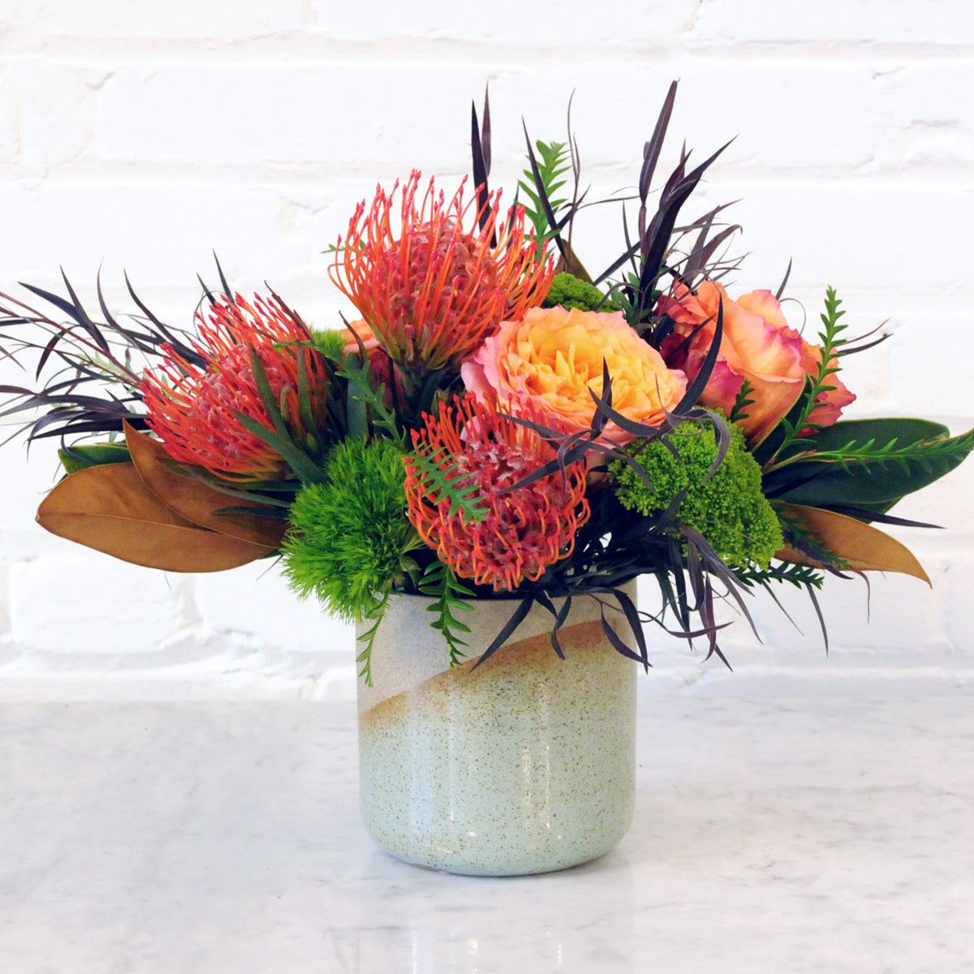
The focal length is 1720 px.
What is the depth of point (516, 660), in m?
0.81
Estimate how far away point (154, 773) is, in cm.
103.2
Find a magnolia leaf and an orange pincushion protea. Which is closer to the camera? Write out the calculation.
Magnolia leaf: pixel (136, 524), depth ≈ 81.2 cm
Orange pincushion protea: pixel (437, 273), depth ≈ 72.9 cm
Depths: 72.9 < 81.2
Answer: orange pincushion protea
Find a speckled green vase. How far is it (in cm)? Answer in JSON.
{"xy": [497, 741], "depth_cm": 81.4}
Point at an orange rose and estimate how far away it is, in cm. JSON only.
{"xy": [571, 368], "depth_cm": 72.4}
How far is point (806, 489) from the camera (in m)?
0.82
